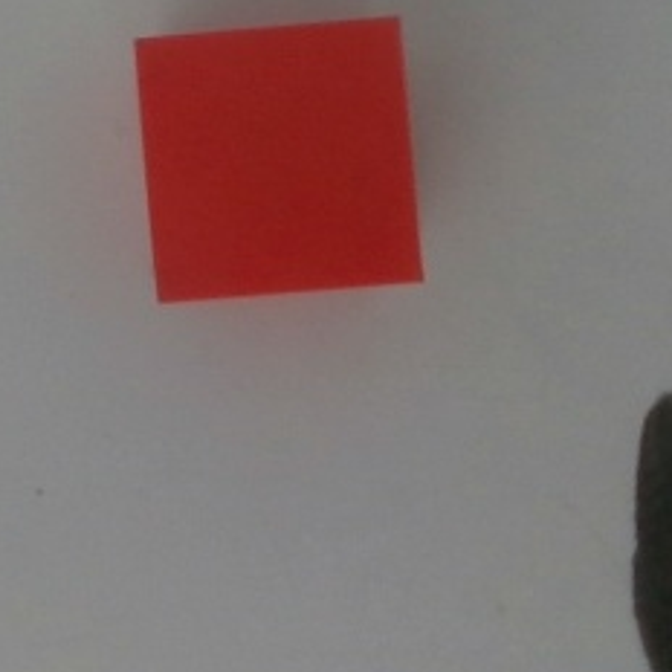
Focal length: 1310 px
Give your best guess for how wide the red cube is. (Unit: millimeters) 49 millimeters, roughly.
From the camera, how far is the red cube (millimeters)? Estimated at 239 millimeters.
